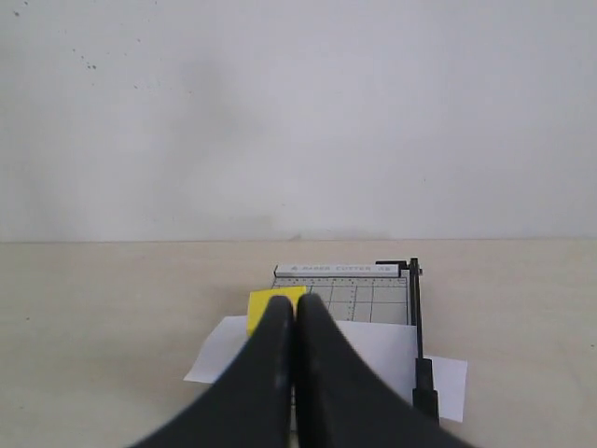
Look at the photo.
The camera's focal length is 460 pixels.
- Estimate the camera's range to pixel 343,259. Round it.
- 70 cm
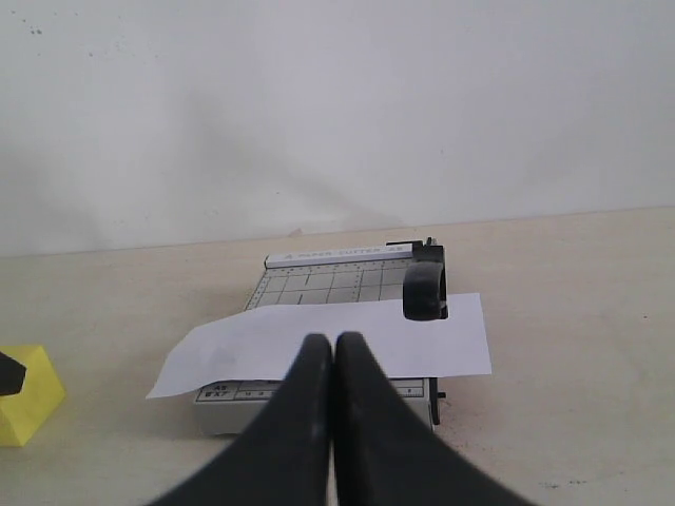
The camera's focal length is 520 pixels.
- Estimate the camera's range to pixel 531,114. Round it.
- 60 cm
